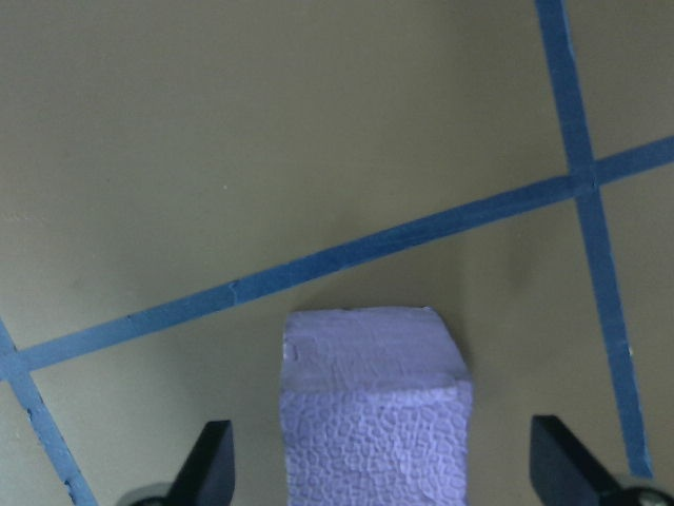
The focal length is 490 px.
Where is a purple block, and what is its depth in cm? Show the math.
Position in the image: (374, 416)
Opposite edges: (279, 406), (472, 406)
Size in the image = 472 - 279 = 193 px
Actual size ~ 5.4 cm
Depth = focal length * actual size / size in the image = 490 * 5.4 / 193 = 13.7 cm
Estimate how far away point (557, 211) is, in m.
0.19
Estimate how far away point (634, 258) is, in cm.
19.5
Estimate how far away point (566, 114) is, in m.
0.18
